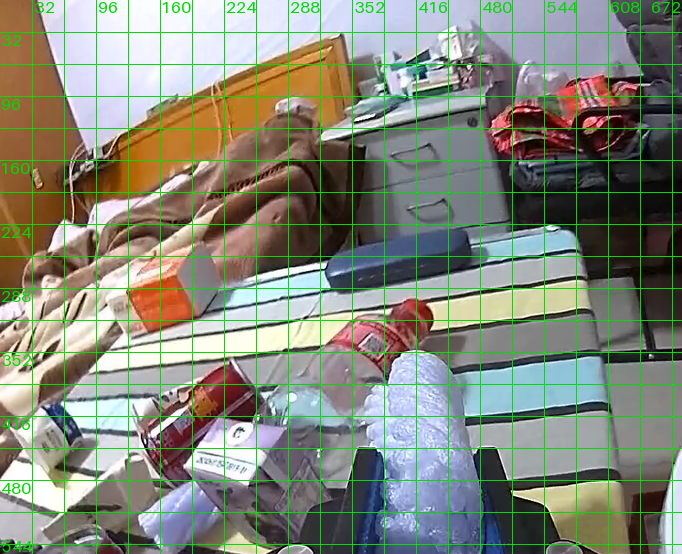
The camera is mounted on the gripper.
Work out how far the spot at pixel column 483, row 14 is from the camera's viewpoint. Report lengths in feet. 4.1 feet
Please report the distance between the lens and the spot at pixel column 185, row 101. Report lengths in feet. 5.5 feet
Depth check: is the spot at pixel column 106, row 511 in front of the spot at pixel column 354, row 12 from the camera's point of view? yes
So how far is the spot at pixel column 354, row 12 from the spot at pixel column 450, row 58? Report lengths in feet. 1.5 feet
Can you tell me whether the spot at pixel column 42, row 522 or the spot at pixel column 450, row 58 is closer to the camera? the spot at pixel column 42, row 522
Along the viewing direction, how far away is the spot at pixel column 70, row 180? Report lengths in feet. 6.2 feet
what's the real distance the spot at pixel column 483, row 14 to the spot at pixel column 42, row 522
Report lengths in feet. 5.0 feet
